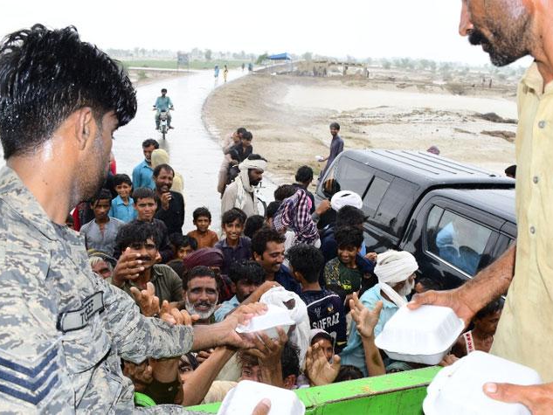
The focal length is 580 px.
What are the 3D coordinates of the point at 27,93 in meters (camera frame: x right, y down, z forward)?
(-0.67, -0.30, 1.57)

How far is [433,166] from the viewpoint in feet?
21.6

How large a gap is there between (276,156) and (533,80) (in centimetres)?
1569

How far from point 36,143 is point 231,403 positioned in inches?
43.9

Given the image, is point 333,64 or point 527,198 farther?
point 333,64

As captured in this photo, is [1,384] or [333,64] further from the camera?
[333,64]

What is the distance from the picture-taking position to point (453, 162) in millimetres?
7156

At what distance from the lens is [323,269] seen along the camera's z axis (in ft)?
17.6

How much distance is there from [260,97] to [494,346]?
3941cm

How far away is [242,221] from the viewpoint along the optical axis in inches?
235

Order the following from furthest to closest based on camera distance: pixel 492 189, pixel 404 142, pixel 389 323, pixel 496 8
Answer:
pixel 404 142, pixel 492 189, pixel 389 323, pixel 496 8

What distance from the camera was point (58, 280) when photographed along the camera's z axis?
153 centimetres

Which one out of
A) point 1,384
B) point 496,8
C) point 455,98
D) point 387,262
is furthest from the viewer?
point 455,98

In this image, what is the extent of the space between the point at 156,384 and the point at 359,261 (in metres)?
2.96

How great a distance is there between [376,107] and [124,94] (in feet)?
129

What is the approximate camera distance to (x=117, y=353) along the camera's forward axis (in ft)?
6.60

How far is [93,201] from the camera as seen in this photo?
602 cm

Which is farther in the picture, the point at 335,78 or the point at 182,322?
the point at 335,78

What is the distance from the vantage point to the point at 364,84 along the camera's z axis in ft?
197

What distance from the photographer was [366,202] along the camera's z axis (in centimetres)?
665

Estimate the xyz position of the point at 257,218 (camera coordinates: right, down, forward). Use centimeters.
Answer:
(-21, 13, 647)

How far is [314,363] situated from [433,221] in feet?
8.90

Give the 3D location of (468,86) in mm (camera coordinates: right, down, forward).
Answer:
(22544, -14139, 67583)
